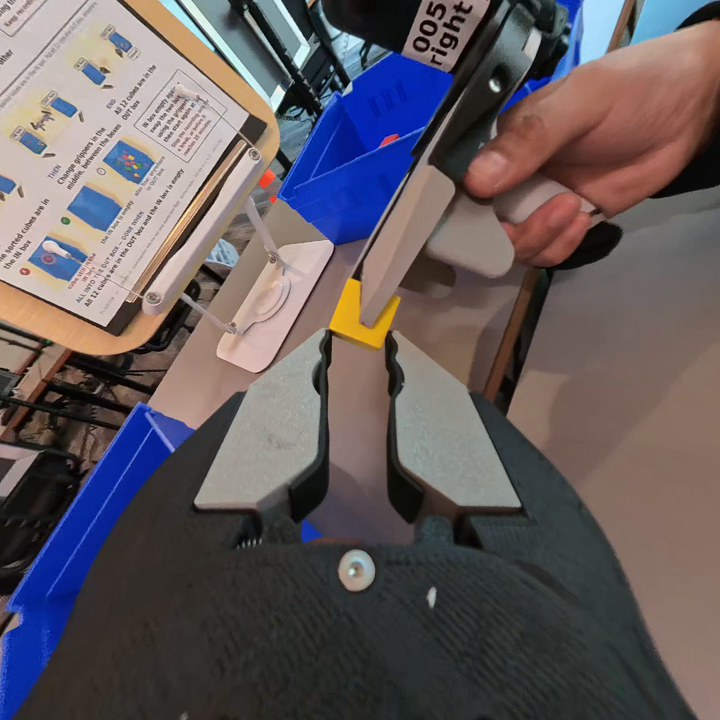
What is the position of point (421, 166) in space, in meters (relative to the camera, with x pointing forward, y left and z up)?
(0.122, -0.025, 0.078)

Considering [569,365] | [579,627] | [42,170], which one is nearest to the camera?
[579,627]

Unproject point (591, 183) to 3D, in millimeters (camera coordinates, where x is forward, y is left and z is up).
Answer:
(159, -122, 93)

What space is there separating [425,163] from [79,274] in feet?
1.084

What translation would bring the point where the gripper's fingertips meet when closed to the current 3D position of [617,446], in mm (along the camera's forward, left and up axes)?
(19, -146, -64)

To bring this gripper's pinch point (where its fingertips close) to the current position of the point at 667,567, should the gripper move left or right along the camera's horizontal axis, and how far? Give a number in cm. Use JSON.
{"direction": "right", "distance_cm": 14.5}

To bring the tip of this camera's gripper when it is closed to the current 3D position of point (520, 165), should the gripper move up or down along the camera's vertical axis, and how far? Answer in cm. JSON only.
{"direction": "up", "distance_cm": 6.7}

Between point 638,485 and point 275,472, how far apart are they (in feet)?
0.634

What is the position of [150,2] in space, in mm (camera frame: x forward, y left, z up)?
(302, 209, 357)

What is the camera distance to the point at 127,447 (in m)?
0.321

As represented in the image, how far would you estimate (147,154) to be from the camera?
0.989ft

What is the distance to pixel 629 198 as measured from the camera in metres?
0.159

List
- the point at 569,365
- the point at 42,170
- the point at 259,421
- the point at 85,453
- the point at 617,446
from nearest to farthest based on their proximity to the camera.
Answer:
the point at 259,421 < the point at 617,446 < the point at 569,365 < the point at 42,170 < the point at 85,453

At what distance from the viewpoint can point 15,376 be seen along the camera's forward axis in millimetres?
1503

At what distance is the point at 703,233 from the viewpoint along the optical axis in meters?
0.194

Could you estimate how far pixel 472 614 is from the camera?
4.5 centimetres

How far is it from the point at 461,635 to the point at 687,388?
0.679 ft

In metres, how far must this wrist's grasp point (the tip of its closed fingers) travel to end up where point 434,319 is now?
0.151

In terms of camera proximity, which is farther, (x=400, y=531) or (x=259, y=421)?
(x=400, y=531)

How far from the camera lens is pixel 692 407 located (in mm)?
161

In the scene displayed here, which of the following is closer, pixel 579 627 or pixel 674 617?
pixel 579 627

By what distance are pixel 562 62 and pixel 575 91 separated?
0.177m

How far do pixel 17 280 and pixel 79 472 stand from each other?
1.906 metres

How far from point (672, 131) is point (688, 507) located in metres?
0.177

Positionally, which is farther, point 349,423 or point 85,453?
point 85,453

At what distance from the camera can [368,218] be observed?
0.364 m

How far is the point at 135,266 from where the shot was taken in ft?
0.980
